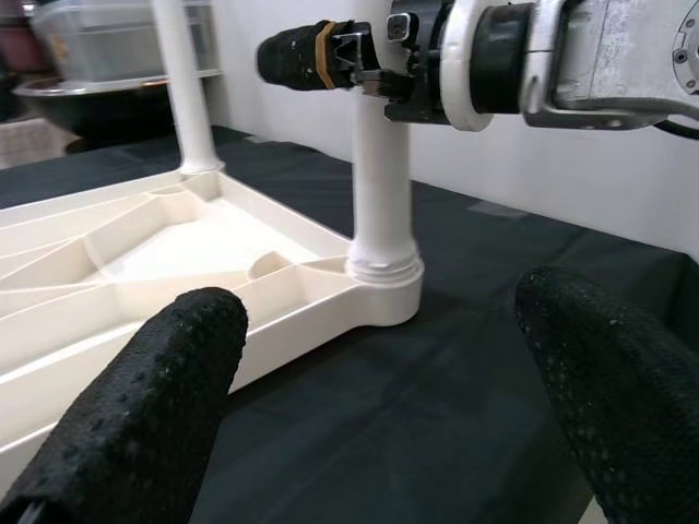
1. Which one is closer up, the spot at [58, 150] or the spot at [483, 346]?
spot at [483, 346]
2. Figure out whether the spot at [459, 36] or the spot at [483, 316] is nearer the camera.
spot at [459, 36]
3. Could you figure out which of the spot at [639, 24] and the spot at [319, 161] is farther away?
spot at [319, 161]
4. Find the depth of the spot at [552, 24]. Answer in cm. Leave out the unit.
17.3
5. need distance the spot at [483, 346] to the spot at [319, 161]
Answer in cm. Leave out the unit.
45.8
